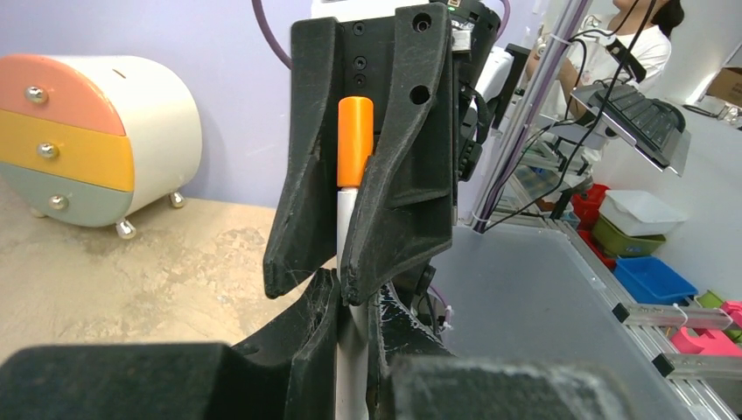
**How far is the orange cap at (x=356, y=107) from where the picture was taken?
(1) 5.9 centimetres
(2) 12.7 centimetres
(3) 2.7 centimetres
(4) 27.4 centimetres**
(2) 12.7 centimetres

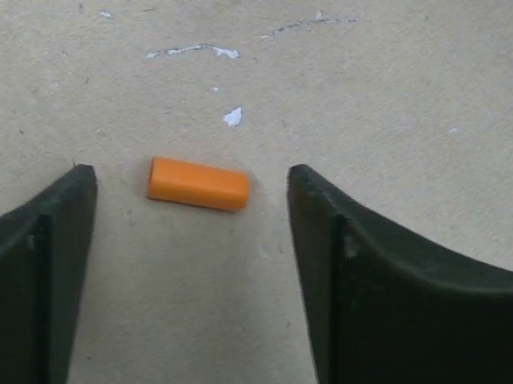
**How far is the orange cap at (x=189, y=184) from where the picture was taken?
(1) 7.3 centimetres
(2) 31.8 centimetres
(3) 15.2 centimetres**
(3) 15.2 centimetres

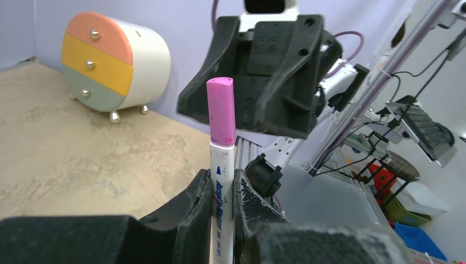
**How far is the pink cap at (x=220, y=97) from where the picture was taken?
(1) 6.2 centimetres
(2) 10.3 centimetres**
(2) 10.3 centimetres

